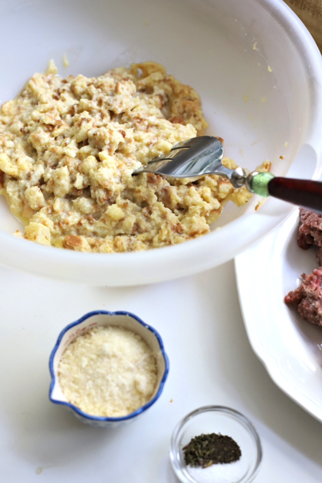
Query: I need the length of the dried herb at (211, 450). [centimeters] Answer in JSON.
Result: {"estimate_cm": 4.1}
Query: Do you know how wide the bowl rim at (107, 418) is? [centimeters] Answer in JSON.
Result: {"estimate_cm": 8.5}
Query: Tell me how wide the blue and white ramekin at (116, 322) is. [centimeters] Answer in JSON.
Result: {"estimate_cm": 8.6}
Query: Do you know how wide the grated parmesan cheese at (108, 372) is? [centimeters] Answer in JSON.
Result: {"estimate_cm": 7.3}
